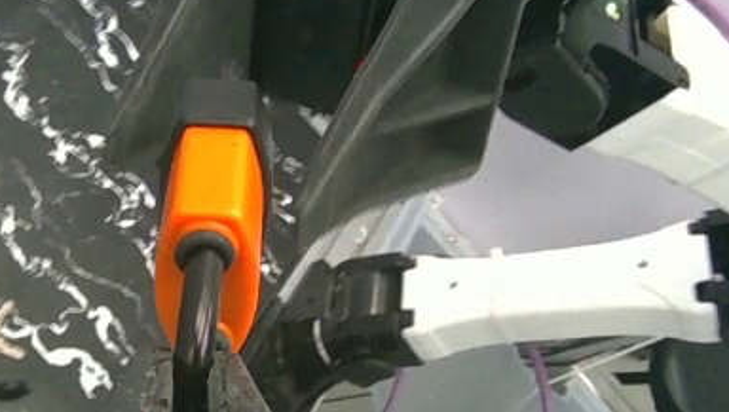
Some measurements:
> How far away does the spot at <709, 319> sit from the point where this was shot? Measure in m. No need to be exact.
about 0.53 m
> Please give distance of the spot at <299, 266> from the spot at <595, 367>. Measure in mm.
about 462 mm
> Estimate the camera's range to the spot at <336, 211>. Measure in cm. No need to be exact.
about 22 cm
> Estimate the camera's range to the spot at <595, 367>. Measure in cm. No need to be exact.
about 104 cm
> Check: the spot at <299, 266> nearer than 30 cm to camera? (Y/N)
N
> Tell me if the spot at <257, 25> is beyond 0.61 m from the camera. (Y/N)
N
